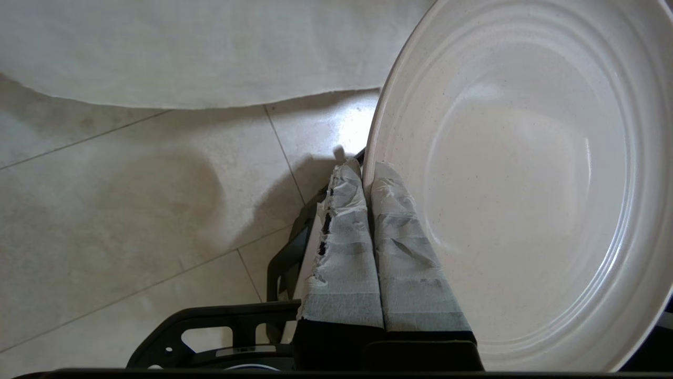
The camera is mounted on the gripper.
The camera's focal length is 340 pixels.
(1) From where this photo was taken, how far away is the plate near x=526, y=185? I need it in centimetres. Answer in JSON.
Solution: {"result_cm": 17.3}
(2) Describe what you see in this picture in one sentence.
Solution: My tape-wrapped gripper fingers are at the rim of a cream-coloured plate, above a pale tiled floor with a white, cloth-like sheet at the top left.
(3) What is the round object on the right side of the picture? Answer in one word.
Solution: Plate
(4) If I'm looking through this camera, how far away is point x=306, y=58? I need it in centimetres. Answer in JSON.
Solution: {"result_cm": 43.7}
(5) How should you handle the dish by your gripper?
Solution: Grip it firmly by the rim and keep it steady while moving so that it doesn't slip and fall to the floor.
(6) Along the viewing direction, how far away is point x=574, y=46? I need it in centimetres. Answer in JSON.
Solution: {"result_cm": 16.1}
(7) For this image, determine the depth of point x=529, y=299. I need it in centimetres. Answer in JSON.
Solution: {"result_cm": 18.1}
